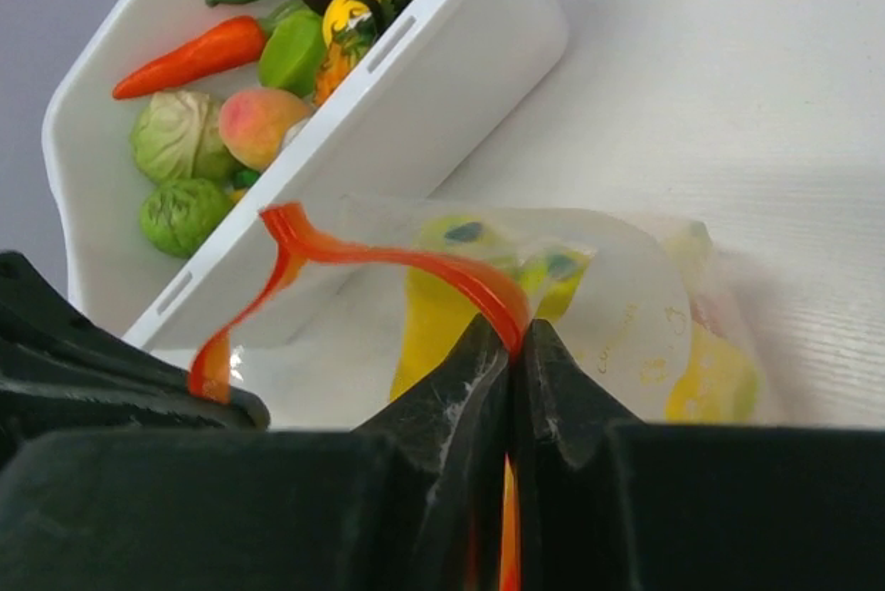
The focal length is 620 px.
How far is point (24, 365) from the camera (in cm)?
19.3
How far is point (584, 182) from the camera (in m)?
0.419
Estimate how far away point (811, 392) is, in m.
0.322
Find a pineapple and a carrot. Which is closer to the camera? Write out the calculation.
Pineapple: pixel (347, 40), depth ≈ 40.4 cm
Carrot: pixel (226, 47), depth ≈ 55.4 cm
Comparison: 40.4 < 55.4
Answer: pineapple
